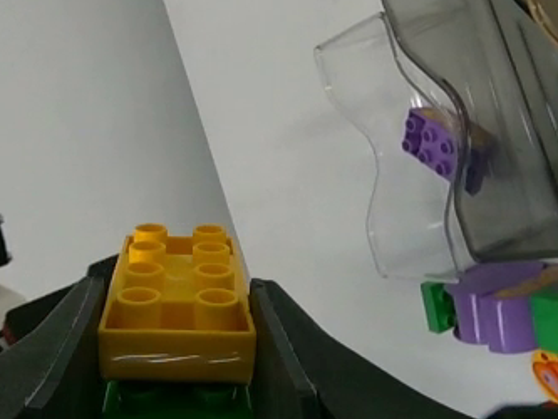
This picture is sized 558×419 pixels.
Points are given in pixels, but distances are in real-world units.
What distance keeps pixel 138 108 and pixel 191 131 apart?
0.270 ft

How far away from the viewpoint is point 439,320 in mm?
423

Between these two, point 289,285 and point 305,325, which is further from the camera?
point 289,285

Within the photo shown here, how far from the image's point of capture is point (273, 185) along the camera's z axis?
702 millimetres

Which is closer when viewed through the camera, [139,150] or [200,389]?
[200,389]

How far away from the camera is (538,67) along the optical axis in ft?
1.241

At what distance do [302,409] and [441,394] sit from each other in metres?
0.505

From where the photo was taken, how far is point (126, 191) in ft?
2.864

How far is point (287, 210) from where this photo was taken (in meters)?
0.691

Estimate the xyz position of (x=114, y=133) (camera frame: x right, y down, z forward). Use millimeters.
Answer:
(-222, -103, 870)

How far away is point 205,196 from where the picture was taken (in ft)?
3.021

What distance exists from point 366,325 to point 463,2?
32.2cm

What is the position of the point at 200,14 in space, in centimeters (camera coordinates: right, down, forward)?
(-8.9, -22.1, 73.5)

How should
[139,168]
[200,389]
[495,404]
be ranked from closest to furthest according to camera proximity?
[200,389]
[495,404]
[139,168]

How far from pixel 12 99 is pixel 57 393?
813 mm

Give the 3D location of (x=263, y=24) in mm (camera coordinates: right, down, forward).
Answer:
(-15, -175, 620)

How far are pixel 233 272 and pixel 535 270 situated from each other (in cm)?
30.4

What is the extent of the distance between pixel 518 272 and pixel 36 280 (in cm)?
60.8

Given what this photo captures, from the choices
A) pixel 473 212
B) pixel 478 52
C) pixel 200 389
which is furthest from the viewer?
pixel 478 52

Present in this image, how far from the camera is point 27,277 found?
0.809m

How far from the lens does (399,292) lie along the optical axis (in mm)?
561

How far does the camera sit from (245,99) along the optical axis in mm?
699

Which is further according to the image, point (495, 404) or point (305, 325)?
point (495, 404)
